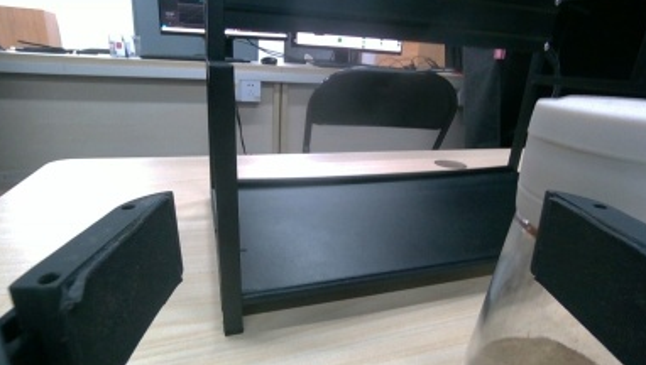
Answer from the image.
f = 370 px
(1) From the camera, how far is pixel (406, 308)?
Solution: 10.3 inches.
(2) Is pixel (5, 210) set back farther from the camera than pixel (286, 137)?
Solution: No.
(3) Which of pixel (53, 147) or pixel (420, 59) is the shorter distance from the camera?
Solution: Pixel (53, 147).
